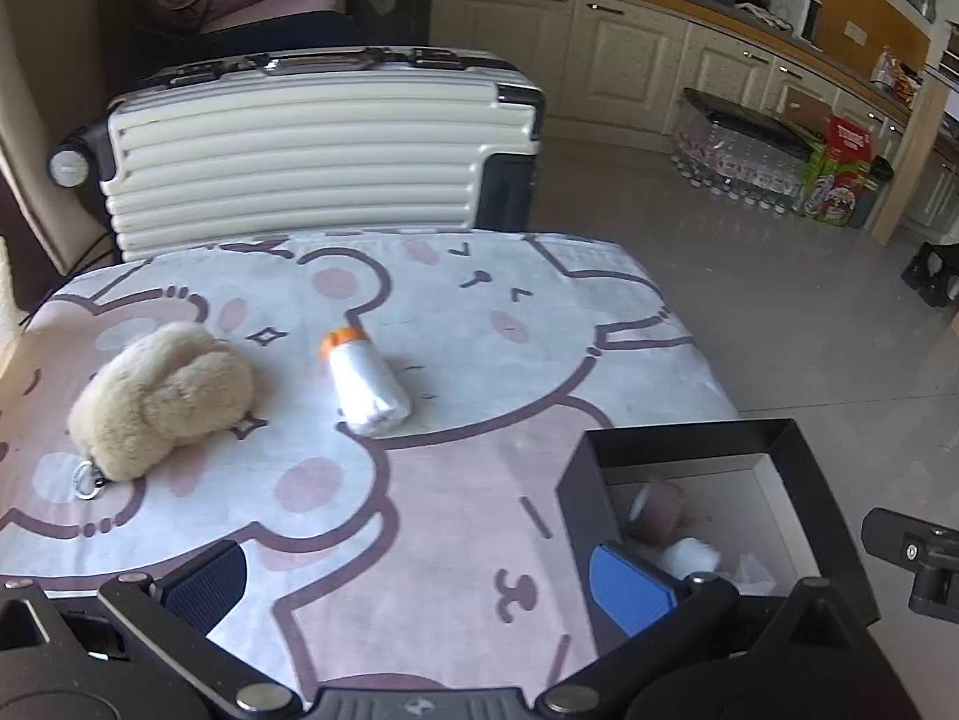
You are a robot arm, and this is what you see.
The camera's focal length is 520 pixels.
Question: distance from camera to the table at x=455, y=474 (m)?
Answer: Approximately 0.368 meters.

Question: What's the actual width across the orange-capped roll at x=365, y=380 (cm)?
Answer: I'd say 4.3 centimeters.

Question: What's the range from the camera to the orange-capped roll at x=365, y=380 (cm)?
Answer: It's about 37.1 centimeters away.

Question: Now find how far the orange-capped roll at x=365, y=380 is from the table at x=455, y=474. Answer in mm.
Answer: It comes to 92 millimeters.

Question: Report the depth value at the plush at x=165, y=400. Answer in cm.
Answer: Roughly 32.6 centimeters.

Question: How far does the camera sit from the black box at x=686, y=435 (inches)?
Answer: Around 13.0 inches.

